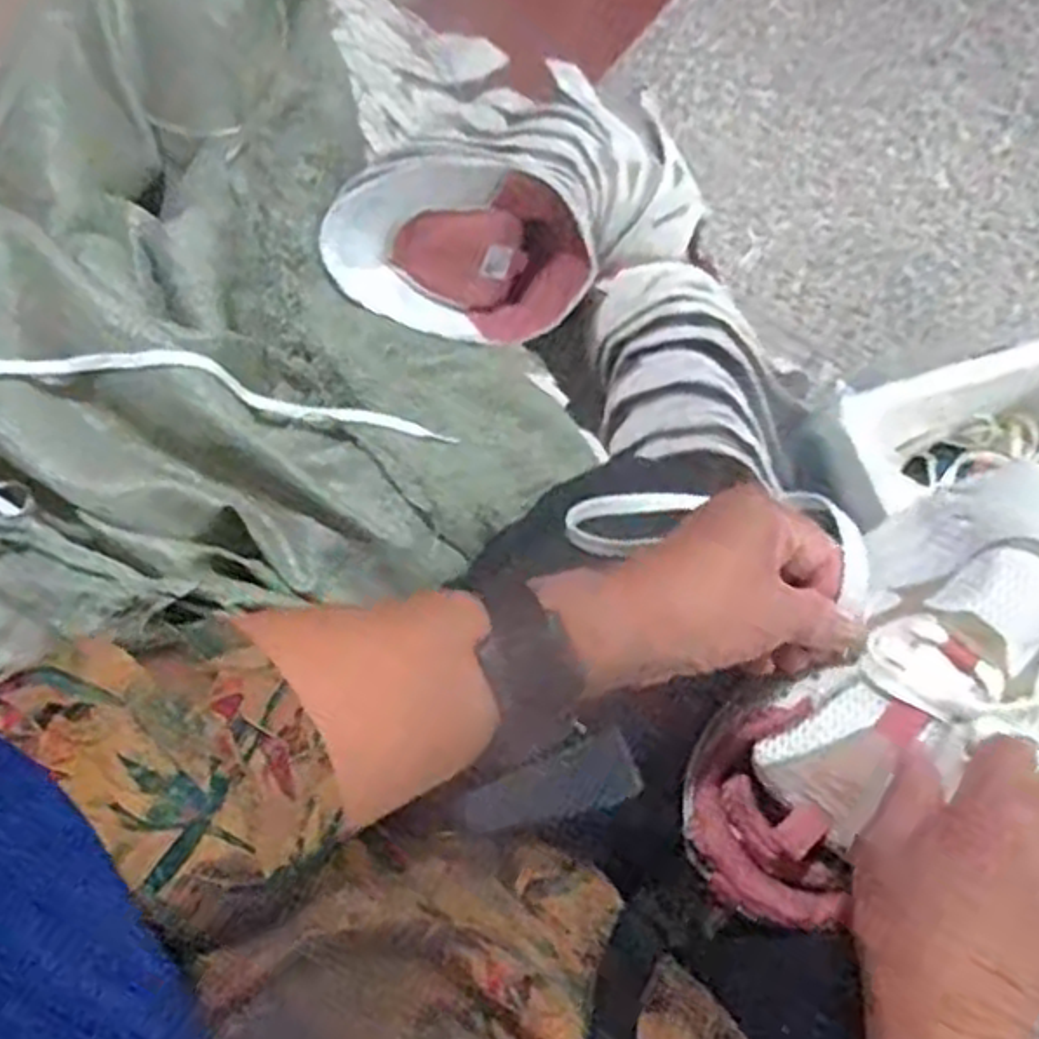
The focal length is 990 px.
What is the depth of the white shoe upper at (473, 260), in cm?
77.3
